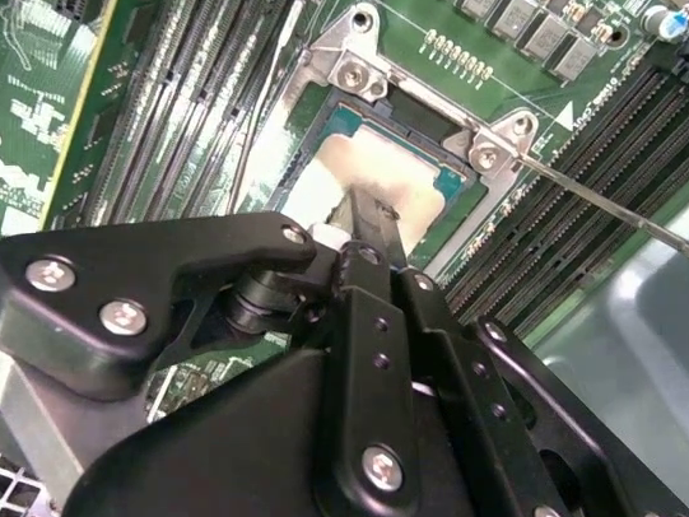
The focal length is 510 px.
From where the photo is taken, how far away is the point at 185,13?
0.135 meters

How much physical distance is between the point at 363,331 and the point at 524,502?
0.113 ft

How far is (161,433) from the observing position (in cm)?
6.0

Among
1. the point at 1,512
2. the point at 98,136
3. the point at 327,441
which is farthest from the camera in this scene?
the point at 1,512

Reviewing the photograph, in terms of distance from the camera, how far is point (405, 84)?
0.141 meters

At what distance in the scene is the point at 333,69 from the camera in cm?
14.2

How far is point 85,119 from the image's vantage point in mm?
124

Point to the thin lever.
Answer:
(611, 208)

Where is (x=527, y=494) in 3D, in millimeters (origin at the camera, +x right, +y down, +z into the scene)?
(25, 33, 71)

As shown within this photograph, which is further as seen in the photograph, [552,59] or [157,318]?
[552,59]

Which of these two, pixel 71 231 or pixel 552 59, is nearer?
pixel 71 231

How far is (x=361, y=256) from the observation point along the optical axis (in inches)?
4.67

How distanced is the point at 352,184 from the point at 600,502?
4.00 inches

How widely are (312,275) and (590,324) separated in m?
0.121

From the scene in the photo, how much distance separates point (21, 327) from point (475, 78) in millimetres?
130

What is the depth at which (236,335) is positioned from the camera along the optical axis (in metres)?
0.107

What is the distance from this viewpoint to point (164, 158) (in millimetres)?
157

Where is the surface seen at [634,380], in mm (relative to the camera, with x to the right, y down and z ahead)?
(90, 38, 158)
